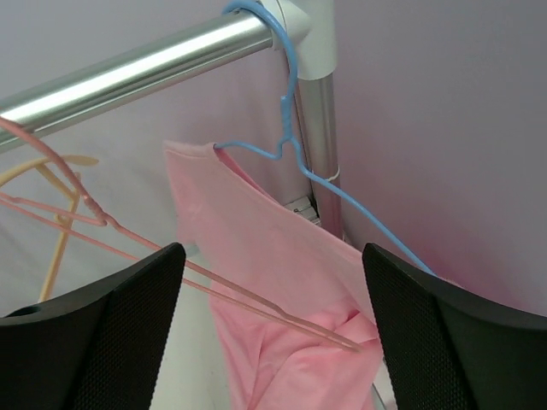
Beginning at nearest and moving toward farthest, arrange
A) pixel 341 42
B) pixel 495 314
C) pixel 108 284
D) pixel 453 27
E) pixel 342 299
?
pixel 495 314
pixel 108 284
pixel 453 27
pixel 341 42
pixel 342 299

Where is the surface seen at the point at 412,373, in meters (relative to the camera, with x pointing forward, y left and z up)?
(0.098, -0.040, -0.049)

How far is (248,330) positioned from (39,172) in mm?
396

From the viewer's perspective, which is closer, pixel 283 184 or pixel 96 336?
pixel 96 336

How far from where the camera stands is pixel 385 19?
0.849 ft

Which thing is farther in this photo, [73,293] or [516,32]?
[516,32]

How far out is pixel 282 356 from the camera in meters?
0.55

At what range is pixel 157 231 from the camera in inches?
24.45

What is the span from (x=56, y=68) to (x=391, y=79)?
0.34 m

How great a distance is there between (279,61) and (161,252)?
380 millimetres

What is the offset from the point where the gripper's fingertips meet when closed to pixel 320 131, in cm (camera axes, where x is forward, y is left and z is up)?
(6.3, -2.9, 6.5)

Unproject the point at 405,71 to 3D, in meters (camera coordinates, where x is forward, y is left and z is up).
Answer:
(0.265, -0.102, 0.109)

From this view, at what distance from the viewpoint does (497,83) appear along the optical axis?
190 mm

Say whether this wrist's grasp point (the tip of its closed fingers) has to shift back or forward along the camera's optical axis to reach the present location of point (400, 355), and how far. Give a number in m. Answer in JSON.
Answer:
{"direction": "back", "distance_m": 0.042}

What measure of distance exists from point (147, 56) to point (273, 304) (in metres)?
0.40

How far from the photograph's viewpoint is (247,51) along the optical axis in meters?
0.15

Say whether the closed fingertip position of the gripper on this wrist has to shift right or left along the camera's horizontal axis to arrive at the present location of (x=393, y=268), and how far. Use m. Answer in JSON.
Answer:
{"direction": "right", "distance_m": 0.041}

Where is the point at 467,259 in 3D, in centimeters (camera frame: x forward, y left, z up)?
(29.2, -16.7, -4.6)

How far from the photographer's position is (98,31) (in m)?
0.34

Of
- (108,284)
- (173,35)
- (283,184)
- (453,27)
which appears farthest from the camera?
(283,184)

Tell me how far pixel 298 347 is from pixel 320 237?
0.35 m

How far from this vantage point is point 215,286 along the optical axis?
63.1 centimetres

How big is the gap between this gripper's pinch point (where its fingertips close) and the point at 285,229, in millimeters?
176

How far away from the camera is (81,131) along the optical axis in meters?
0.41

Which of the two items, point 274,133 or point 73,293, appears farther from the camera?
point 274,133

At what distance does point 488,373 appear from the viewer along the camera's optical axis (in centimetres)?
6.3

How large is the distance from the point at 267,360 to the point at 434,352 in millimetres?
512
